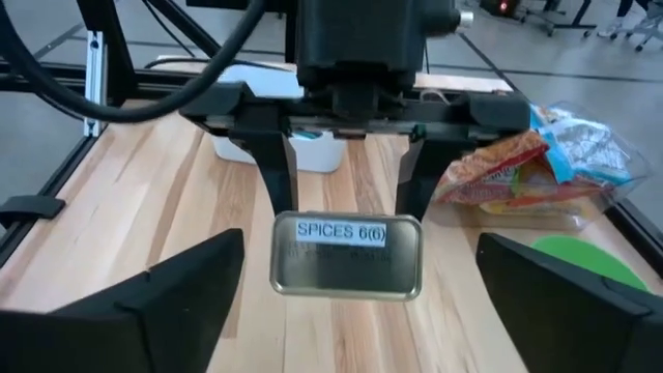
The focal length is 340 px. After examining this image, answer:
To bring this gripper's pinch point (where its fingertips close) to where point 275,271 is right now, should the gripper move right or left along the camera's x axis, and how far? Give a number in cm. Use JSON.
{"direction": "left", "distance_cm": 3.3}

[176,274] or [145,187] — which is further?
[145,187]

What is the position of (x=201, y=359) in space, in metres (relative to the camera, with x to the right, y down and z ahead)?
(-0.032, 0.041, 0.081)

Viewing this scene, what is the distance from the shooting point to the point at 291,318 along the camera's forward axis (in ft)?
1.047

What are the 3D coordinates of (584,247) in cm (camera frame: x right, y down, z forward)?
(27.8, 6.4, 36.7)

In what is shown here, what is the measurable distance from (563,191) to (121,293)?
1.486ft

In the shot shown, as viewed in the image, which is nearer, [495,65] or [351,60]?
[351,60]

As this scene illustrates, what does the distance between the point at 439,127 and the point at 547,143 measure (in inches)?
10.26

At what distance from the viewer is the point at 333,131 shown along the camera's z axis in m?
0.198

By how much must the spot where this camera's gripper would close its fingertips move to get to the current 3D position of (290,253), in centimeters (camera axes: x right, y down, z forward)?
(-2.7, 0.7, 2.3)

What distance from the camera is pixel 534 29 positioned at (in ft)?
13.174

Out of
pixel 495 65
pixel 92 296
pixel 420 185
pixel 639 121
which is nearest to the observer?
pixel 92 296

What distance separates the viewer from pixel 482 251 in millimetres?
104

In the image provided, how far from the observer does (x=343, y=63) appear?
0.125 meters

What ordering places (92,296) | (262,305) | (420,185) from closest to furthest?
(92,296)
(420,185)
(262,305)

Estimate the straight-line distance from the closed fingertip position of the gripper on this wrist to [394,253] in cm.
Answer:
2.6

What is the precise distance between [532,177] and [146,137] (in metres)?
0.522

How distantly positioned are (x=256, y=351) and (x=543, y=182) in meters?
0.363

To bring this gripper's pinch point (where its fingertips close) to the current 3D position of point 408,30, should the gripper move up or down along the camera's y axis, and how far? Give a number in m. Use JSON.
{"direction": "up", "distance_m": 0.076}

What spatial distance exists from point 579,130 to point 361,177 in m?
0.261

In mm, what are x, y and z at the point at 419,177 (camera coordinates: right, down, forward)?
(46, -6, 180)

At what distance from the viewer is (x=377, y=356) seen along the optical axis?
11.90 inches

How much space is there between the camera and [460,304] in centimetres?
34.9

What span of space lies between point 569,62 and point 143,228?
4125mm

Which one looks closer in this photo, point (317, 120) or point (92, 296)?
point (92, 296)

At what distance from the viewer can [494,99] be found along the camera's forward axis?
169mm

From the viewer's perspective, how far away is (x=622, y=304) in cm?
6.2
